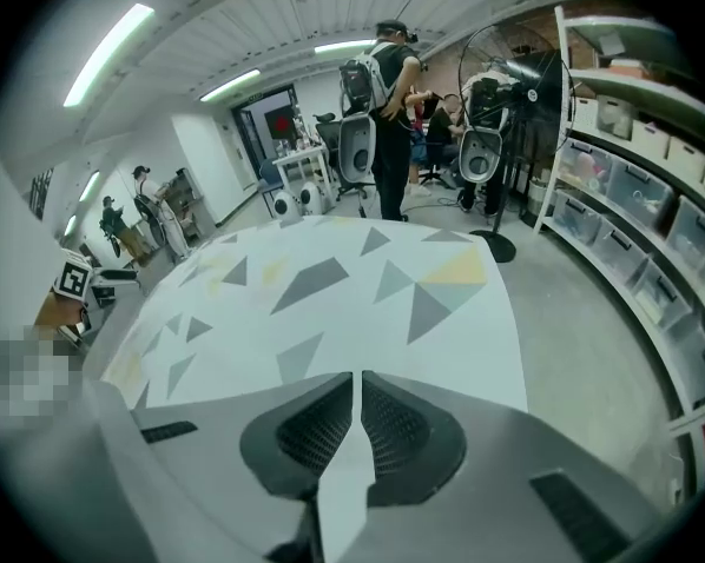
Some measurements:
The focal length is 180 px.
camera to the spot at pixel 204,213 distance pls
About 113.8 in.

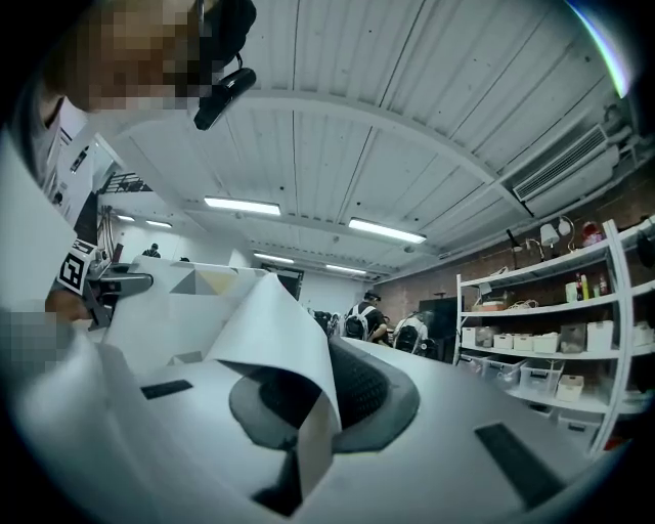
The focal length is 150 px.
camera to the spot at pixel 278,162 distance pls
About 67.2 in.

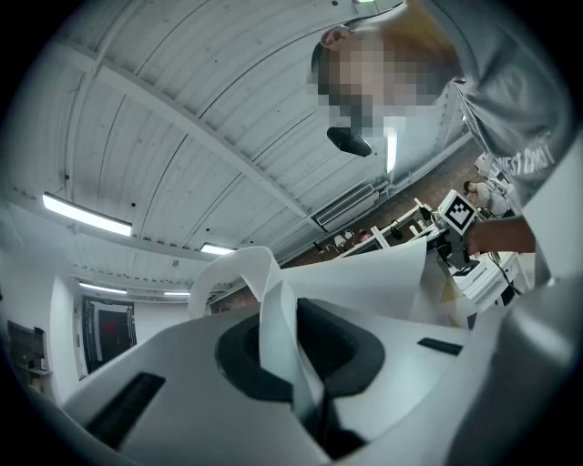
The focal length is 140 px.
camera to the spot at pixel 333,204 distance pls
About 103.2 in.

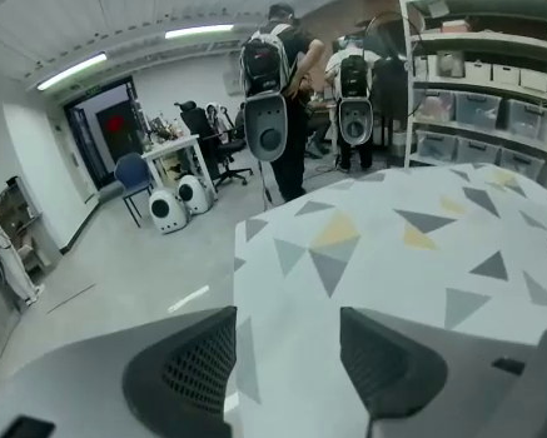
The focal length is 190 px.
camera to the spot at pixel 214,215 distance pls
About 78.4 in.

